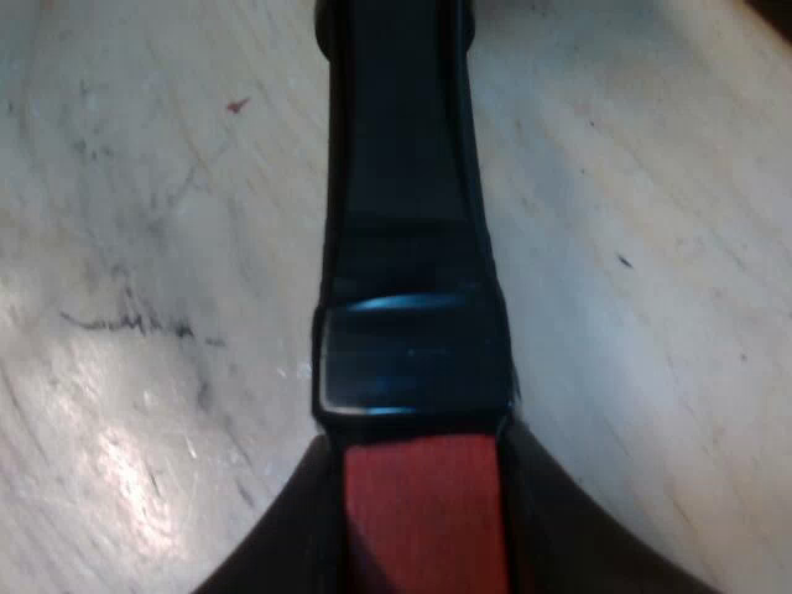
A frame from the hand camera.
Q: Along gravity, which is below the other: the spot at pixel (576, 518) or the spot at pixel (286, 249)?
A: spot at pixel (286, 249)
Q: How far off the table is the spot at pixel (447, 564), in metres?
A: 0.074
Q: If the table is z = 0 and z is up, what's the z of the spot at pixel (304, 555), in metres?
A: 0.090
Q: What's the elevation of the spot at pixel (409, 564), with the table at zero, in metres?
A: 0.074
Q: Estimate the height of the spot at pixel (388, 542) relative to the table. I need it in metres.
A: 0.075
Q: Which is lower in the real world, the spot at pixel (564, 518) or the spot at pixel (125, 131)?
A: spot at pixel (125, 131)
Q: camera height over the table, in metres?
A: 0.170
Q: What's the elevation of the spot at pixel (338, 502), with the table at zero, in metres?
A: 0.076
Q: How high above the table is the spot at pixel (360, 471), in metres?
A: 0.076
